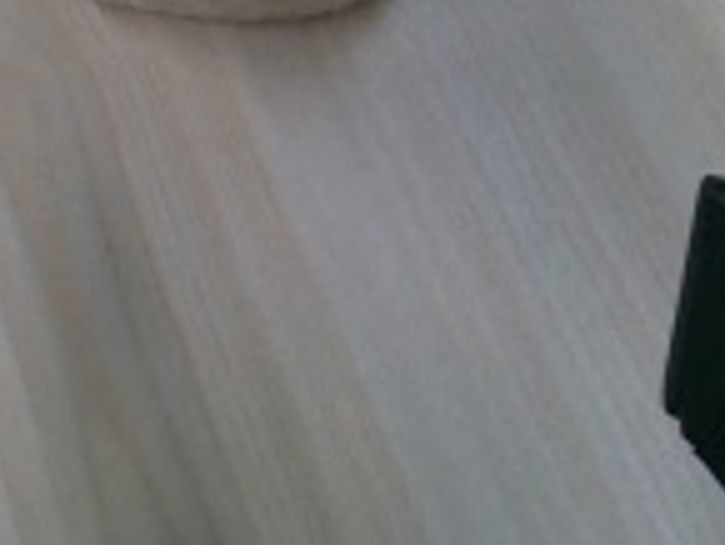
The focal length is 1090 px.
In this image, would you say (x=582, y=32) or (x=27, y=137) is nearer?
(x=27, y=137)

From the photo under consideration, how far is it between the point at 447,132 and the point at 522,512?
0.192 feet

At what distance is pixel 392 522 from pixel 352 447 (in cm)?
1.2

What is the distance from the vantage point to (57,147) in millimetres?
167

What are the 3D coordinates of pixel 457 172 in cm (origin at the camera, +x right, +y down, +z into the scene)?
(1.4, -1.6, 17.8)

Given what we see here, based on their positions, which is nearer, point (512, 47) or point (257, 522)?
point (257, 522)

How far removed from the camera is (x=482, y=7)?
7.27 inches

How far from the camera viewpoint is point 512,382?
174mm

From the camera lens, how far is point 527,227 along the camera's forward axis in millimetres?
179

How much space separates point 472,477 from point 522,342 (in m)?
0.02

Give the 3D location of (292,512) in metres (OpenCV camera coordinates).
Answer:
(-0.011, 0.034, 0.163)

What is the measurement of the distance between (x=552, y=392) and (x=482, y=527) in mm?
23

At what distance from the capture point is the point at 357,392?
16.9cm

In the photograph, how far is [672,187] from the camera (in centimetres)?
18.5

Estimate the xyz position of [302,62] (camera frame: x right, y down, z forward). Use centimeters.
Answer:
(-1.0, -3.4, 17.7)

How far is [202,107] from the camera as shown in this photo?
17.2 cm

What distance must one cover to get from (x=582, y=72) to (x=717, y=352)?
9.4 centimetres

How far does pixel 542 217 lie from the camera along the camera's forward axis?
0.18m

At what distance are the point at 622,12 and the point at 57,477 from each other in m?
0.12

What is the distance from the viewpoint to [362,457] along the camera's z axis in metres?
0.17
